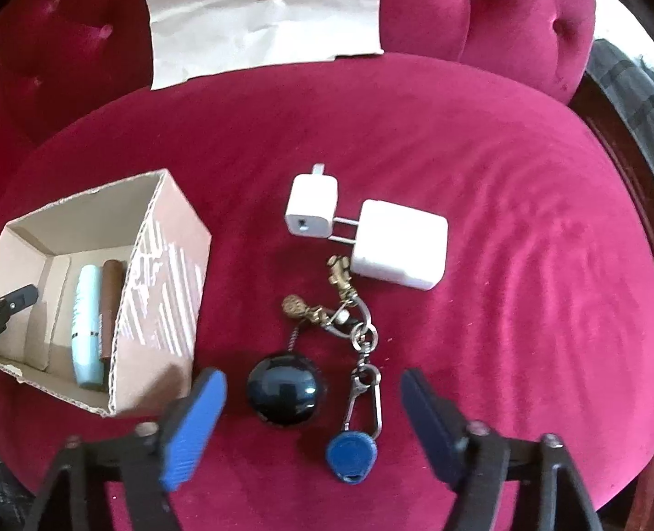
Between the surface at 412,262 and the black ball at 284,393, the one closer to the camera is the black ball at 284,393.
Seen from the camera, the large white charger at 399,244 lies at a depth of 150 millimetres.
In the comparison between the small white charger at 312,204 and the blue fob at 349,455, the closer to the camera is the blue fob.
As the crow flies, the large white charger at 399,244 to the surface at 234,255 is 102 millimetres.
From the viewpoint of this photo, the surface at 185,218 is 140 millimetres away.
Of the box at 167,271 and the keychain at 356,336, the one in front from the camera's view is the box.
